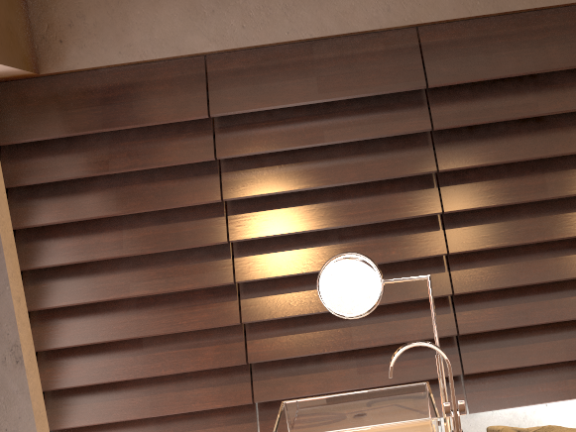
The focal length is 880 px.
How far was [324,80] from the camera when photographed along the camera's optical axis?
157 inches

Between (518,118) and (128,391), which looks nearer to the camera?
(518,118)

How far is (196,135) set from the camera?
13.3 ft

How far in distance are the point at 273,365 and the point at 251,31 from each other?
5.04ft

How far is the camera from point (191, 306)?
411 cm

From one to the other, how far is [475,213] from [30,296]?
2.08 meters

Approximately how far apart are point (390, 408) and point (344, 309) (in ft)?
1.01

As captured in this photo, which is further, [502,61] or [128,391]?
[128,391]

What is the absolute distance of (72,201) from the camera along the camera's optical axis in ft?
13.5

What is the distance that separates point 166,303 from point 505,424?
1.73m

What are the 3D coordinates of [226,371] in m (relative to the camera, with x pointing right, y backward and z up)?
(-0.29, -4.15, -0.73)

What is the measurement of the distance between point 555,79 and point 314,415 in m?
2.25

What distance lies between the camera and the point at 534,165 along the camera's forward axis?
398 centimetres

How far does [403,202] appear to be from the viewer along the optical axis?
13.1 feet

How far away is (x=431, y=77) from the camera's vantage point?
12.9 feet

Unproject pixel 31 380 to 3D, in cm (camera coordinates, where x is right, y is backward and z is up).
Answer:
(-81, -284, -52)

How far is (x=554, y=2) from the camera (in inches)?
154

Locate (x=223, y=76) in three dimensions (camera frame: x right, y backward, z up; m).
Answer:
(-0.29, -4.07, 0.63)

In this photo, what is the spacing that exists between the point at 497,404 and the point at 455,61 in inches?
62.6

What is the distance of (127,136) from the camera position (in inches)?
162
